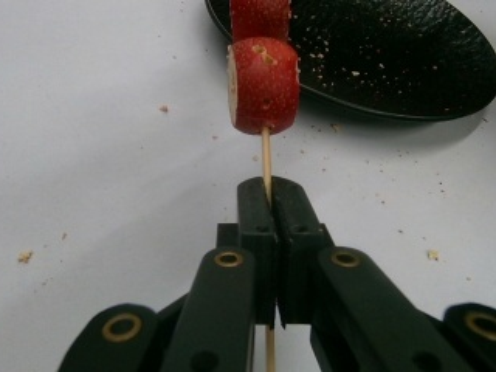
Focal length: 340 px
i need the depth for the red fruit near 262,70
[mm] 91 millimeters
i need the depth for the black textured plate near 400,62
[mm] 234 millimeters
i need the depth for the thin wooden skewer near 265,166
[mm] 99 millimeters
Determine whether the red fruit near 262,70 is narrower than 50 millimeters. yes
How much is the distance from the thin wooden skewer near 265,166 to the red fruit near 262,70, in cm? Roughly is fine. 3 centimeters
